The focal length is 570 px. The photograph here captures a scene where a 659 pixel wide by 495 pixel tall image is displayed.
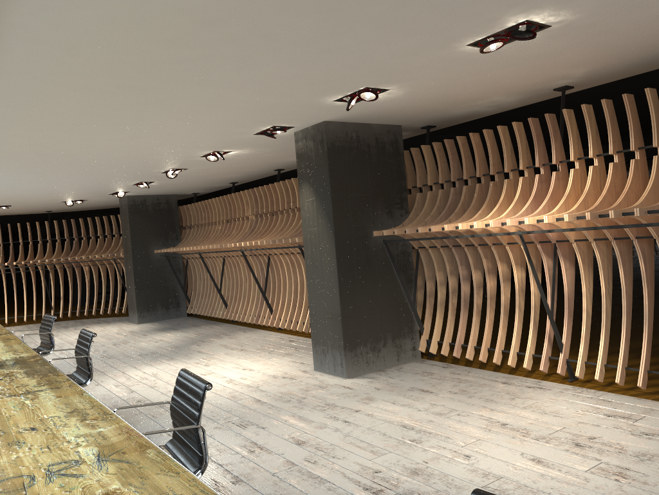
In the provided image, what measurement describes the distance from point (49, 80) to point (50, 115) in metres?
1.04

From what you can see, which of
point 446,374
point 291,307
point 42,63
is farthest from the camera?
point 291,307

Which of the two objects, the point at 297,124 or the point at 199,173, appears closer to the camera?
the point at 297,124

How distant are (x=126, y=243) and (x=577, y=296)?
9.41 meters

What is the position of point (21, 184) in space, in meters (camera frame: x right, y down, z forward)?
(-4.93, -0.85, 9.14)

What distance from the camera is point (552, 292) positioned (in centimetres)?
525

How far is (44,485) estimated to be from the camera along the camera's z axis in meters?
2.02

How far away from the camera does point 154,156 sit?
24.7ft

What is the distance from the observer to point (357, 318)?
625 cm

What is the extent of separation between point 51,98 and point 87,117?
2.33ft

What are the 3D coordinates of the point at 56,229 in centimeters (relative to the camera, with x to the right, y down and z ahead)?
(-685, -20, 1430)

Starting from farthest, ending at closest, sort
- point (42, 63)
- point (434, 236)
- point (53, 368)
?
point (434, 236) → point (53, 368) → point (42, 63)

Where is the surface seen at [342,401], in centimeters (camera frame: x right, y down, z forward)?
(12, 152, 529)

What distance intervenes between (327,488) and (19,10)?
3136 millimetres

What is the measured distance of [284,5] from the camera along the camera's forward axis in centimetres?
302

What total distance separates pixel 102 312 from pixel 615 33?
13.1 metres

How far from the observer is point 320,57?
394 cm

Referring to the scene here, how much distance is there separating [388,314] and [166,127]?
314 centimetres

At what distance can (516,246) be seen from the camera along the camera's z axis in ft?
19.1

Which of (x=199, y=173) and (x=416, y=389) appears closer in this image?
(x=416, y=389)

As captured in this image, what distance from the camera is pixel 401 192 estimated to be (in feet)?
22.0

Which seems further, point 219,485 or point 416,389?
point 416,389

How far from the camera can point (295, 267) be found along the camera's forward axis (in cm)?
944
